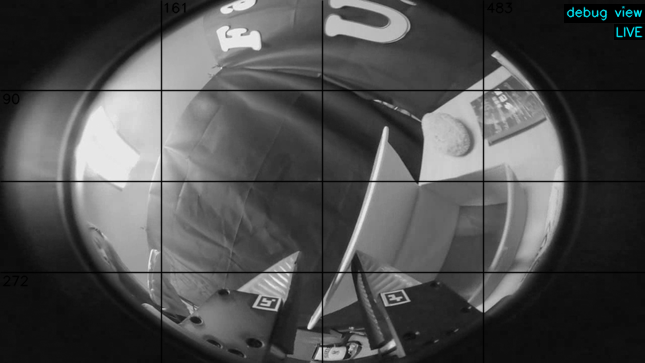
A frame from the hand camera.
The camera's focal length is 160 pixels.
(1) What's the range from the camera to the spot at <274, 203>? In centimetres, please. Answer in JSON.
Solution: {"estimate_cm": 62}
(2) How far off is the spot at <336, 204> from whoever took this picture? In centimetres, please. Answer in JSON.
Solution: {"estimate_cm": 66}
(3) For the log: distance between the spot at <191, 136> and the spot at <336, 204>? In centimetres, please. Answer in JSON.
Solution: {"estimate_cm": 84}
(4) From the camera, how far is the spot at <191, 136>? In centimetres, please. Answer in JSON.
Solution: {"estimate_cm": 60}
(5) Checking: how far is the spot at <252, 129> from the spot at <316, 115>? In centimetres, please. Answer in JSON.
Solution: {"estimate_cm": 30}
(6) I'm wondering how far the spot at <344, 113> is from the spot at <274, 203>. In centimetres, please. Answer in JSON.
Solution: {"estimate_cm": 55}
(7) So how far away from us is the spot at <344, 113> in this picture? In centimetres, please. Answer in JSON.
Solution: {"estimate_cm": 68}
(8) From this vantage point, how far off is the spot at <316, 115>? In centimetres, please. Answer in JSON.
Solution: {"estimate_cm": 68}
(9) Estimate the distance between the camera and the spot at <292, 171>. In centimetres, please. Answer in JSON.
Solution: {"estimate_cm": 65}
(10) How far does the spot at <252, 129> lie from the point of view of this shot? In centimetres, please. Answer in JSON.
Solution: {"estimate_cm": 64}
